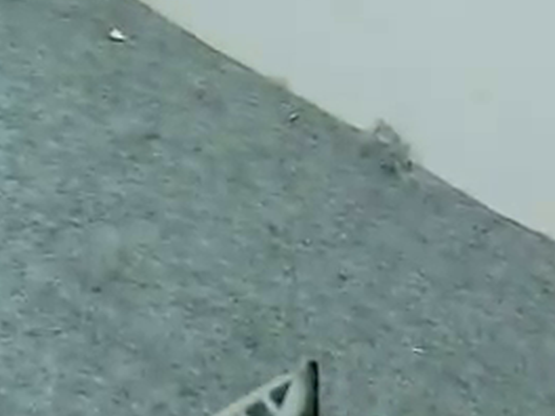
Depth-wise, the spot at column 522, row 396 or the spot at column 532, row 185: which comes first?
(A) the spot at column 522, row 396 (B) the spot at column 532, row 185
(A)
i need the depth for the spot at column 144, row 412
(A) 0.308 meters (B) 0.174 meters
(A)
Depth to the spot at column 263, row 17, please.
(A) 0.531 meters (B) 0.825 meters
(A)
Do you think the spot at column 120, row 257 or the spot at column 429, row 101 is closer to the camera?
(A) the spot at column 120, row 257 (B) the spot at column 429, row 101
(A)
